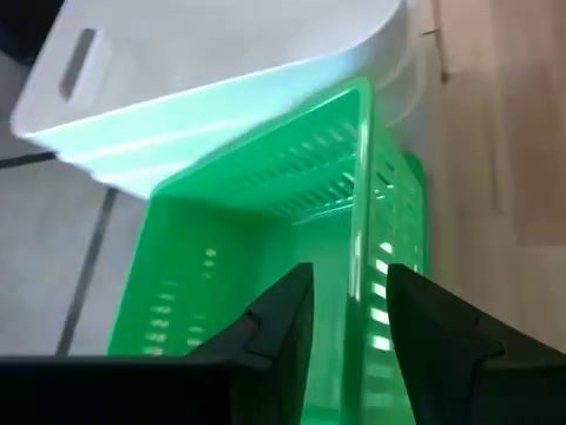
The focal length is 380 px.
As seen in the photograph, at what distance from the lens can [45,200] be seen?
2157mm

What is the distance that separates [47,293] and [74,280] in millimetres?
165

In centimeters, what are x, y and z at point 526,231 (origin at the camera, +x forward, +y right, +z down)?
(22.7, 15.5, 1.2)

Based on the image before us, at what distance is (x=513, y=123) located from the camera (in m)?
0.259

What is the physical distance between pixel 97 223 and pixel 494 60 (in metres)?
1.895

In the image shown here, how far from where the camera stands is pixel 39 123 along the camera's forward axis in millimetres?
215

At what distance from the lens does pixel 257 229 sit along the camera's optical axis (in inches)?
10.15

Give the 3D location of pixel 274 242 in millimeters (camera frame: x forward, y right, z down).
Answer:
(254, -5, 20)

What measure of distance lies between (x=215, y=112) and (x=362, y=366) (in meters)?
0.118

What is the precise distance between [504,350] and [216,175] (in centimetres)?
17.1

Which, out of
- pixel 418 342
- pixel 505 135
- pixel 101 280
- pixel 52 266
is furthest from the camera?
pixel 52 266

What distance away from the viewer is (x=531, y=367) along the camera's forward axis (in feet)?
0.146

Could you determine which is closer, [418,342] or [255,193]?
[418,342]

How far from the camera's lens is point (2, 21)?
2.376m

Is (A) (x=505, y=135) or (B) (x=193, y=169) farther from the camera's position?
(A) (x=505, y=135)

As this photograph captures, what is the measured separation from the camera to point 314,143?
17.3 centimetres

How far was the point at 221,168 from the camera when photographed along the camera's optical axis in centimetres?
20.1
